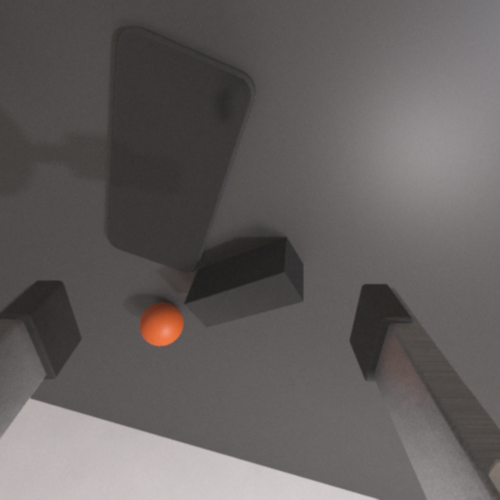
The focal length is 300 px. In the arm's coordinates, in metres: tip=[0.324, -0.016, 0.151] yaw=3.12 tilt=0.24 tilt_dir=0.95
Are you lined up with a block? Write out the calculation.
Block: pixel (247, 284)
Spot straight below the gripper: (258, 161)
Error right in the image ≈ 0.000 m
Error up in the image ≈ -0.072 m
Image right, in the arm's axes = (cos(yaw), sin(yaw)) = (cos(3.12), sin(3.12)) = (-1.000, 0.022)
Image up, in the arm's axes = (-sin(yaw), cos(yaw)) = (-0.022, -1.000)
Move = error right * image right + error up * image up = 0.000 * (-1.000, 0.022) + (-0.072) * (-0.022, -1.000) = (0.002, 0.072) m
Goal = tip + move = (0.324, -0.016) + (0.002, 0.072) = (0.326, 0.056) m
Distance to move = sqrt(0.002^2 + 0.072^2) = 0.072 m
Lined up (within 0.02 m)? 0.072 >= 0.02, so no
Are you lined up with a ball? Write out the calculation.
Ball: pixel (161, 323)
Spot straight below the gripper: (258, 161)
Error right in the image ≈ -0.078 m
Error up in the image ≈ -0.143 m
Image right, in the arm's axes = (cos(yaw), sin(yaw)) = (cos(3.12), sin(3.12)) = (-1.000, 0.022)
Image up, in the arm's axes = (-sin(yaw), cos(yaw)) = (-0.022, -1.000)
Move = error right * image right + error up * image up = -0.078 * (-1.000, 0.022) + (-0.143) * (-0.022, -1.000) = (0.081, 0.141) m
Goal = tip + move = (0.324, -0.016) + (0.081, 0.141) = (0.405, 0.125) m
Distance to move = sqrt(0.081^2 + 0.141^2) = 0.163 m
Lined up (within 0.02 m)? 0.163 >= 0.02, so no
